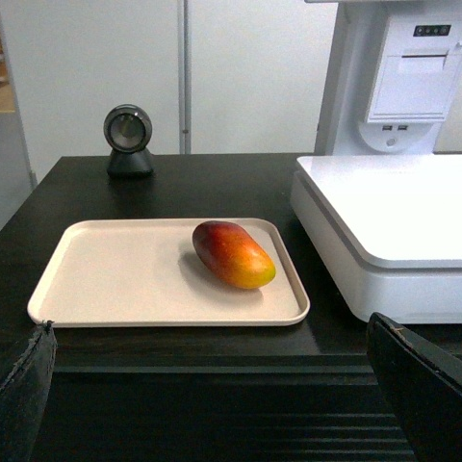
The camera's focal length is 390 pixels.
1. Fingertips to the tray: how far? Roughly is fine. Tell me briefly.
Looks like 39 cm.
